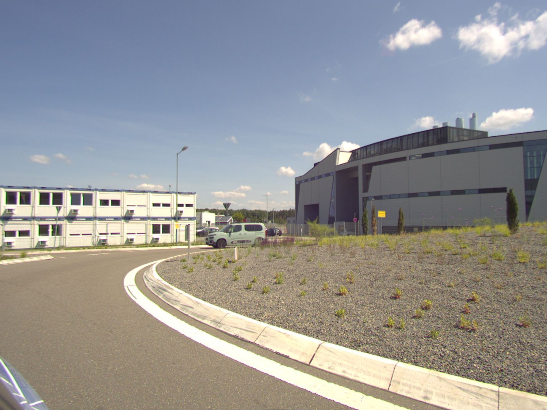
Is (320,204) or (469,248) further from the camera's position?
(320,204)

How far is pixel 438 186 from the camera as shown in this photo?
52512 millimetres

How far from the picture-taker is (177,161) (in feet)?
102

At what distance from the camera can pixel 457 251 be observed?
7199mm

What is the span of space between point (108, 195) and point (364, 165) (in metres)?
45.9

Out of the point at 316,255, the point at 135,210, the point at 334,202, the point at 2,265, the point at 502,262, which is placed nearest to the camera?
the point at 502,262

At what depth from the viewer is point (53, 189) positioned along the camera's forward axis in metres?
32.1

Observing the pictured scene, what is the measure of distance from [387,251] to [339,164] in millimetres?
66819

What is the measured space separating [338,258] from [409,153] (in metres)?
53.5

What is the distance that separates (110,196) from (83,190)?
2334 mm

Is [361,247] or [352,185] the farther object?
[352,185]

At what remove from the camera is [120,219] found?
113ft

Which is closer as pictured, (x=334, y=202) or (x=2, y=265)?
(x=2, y=265)

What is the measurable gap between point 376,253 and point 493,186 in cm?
4907

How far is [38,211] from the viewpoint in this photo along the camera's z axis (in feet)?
103

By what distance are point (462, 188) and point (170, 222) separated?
4158 cm

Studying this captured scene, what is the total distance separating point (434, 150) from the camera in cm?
5324

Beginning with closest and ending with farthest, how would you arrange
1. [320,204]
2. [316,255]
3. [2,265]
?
[316,255], [2,265], [320,204]

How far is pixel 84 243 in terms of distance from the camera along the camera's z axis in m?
33.0

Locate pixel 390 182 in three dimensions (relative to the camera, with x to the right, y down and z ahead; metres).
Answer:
(20.36, -3.79, 58.67)

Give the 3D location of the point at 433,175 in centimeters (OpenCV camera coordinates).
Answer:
(2514, -453, 5314)

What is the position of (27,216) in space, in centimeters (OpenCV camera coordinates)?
(-2214, 96, 3113)

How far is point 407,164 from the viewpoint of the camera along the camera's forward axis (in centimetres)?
5634
